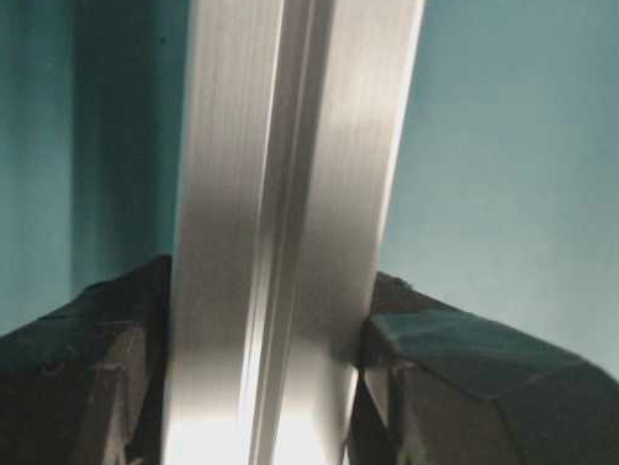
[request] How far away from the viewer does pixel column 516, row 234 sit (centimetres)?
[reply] 20.2 centimetres
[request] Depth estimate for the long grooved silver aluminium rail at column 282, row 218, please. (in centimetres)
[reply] 11.7 centimetres
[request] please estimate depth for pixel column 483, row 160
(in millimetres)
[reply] 195 millimetres
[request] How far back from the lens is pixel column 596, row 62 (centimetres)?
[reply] 18.8 centimetres
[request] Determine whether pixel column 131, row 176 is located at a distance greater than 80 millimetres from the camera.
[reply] yes
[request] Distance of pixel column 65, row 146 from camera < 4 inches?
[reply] no
